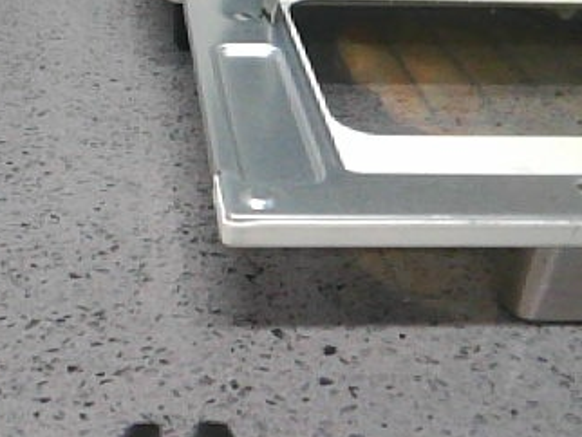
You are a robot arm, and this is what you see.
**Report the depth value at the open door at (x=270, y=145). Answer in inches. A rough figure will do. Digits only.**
8

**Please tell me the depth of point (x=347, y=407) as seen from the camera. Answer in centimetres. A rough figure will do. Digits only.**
19

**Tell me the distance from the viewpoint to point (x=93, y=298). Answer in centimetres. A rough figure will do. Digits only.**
22

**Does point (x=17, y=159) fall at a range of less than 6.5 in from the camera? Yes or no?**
no

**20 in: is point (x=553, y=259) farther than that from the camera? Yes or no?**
no

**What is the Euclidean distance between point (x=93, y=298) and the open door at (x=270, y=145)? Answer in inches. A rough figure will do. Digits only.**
2

